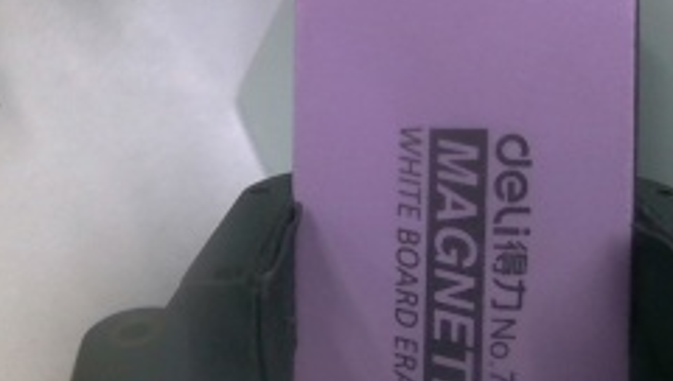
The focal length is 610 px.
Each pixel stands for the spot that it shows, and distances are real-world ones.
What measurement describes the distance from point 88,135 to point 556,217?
16.2cm

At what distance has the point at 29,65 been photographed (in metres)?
0.215

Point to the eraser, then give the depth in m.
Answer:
[466,211], 0.083 m

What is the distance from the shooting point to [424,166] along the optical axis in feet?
0.276

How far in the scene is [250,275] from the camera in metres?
0.072

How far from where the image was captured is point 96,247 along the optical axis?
17.5 centimetres

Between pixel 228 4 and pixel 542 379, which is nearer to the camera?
pixel 542 379

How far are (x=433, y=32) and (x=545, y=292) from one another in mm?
39

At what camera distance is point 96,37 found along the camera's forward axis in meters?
0.228

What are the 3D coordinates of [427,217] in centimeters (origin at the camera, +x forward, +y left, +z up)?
(8.4, -1.3, -0.4)

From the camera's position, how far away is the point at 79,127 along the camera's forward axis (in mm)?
201

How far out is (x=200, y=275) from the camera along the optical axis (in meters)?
0.074

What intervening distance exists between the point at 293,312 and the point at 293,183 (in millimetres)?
18

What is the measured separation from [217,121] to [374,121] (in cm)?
13.3

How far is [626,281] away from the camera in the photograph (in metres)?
0.078

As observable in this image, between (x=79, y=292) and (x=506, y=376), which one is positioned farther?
(x=79, y=292)

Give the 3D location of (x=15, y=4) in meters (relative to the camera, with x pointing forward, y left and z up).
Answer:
(0.233, 0.116, 0.068)

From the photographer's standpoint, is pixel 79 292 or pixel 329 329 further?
pixel 79 292
